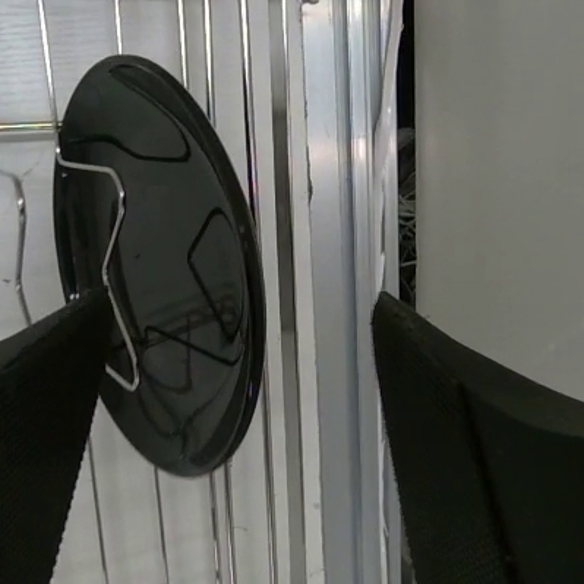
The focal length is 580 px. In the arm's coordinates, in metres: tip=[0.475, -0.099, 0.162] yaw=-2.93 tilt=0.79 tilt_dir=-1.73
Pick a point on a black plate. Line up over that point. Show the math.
Black plate: at (183, 272)
Spot straight below the gripper: (232, 299)
Gap right in the picture ≈ -0.009 m
Gap up in the picture ≈ 0.003 m
Picture right, in the arm's axes = (cos(yaw), sin(yaw)) = (cos(-2.93), sin(-2.93)) = (-0.978, -0.210)
Picture up, in the arm's axes = (-sin(yaw), cos(yaw)) = (0.210, -0.978)
Move = gap right * picture right + gap up * picture up = -0.009 * (-0.978, -0.210) + 0.003 * (0.210, -0.978) = (0.009, -0.001) m
Target = tip + move = (0.475, -0.099) + (0.009, -0.001) = (0.484, -0.100) m
Length of the move = sqrt(0.009^2 + (-0.001)^2) = 0.009 m
Lined up before moving (within 0.02 m)? 0.009 < 0.02, so yes
